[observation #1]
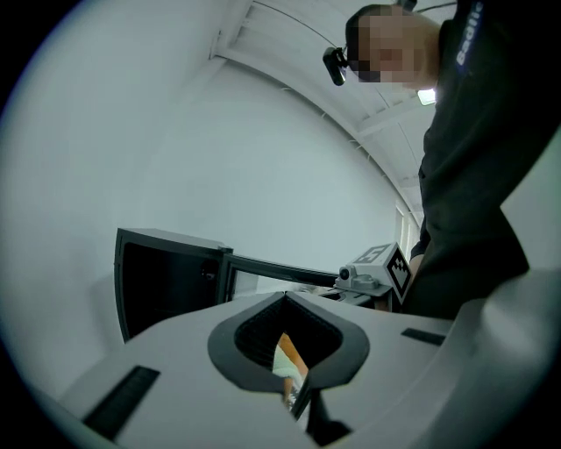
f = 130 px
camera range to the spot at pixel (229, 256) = 36.4 cm
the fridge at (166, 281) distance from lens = 44.6 cm
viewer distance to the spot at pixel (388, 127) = 126.2 cm
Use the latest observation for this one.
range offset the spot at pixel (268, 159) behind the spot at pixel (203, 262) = 61.0 cm
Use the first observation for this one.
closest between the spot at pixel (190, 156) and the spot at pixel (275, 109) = the spot at pixel (190, 156)
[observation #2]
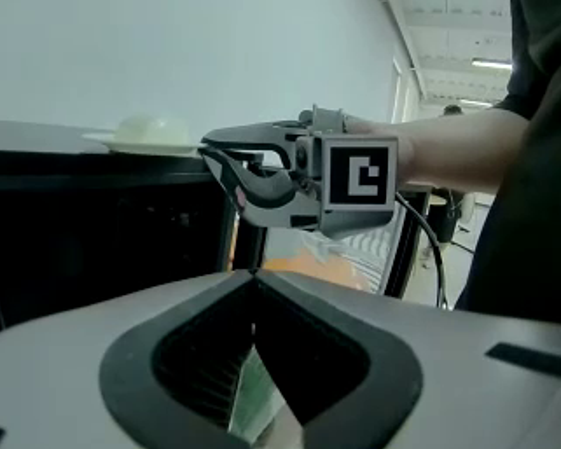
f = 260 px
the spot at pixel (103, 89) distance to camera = 58.4 cm
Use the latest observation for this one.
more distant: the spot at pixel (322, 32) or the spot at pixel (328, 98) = the spot at pixel (328, 98)
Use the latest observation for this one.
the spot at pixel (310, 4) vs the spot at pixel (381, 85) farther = the spot at pixel (381, 85)
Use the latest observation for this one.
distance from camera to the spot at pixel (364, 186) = 17.9 cm
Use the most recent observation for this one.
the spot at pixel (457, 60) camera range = 314.7 cm
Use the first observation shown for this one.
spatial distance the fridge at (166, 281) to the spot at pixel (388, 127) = 264.6 cm
